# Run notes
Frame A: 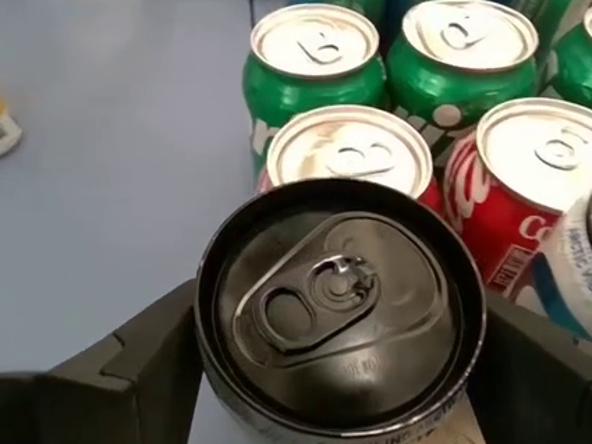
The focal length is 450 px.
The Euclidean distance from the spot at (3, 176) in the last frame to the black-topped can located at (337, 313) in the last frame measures 387 millimetres.
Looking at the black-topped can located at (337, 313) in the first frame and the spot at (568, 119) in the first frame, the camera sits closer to the black-topped can located at (337, 313) in the first frame.
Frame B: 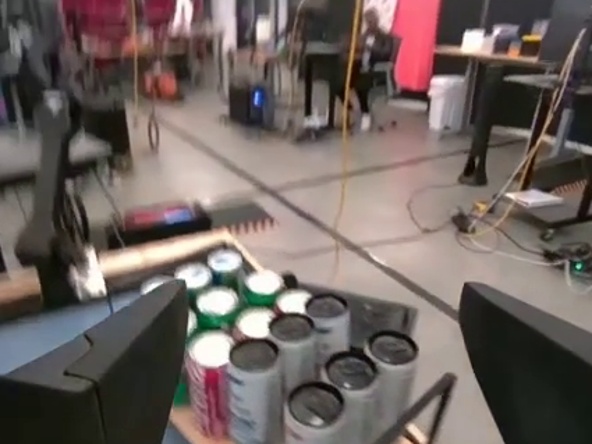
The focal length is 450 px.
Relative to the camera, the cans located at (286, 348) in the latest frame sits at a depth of 491 millimetres.
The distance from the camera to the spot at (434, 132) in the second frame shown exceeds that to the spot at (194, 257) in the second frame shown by 4057 millimetres.
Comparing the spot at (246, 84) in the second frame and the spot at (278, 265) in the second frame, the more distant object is the spot at (246, 84) in the second frame.
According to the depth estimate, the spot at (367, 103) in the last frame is 4905 millimetres from the camera.
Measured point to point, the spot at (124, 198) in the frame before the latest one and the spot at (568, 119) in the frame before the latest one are 308 millimetres apart.
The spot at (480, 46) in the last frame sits 4485 millimetres from the camera.
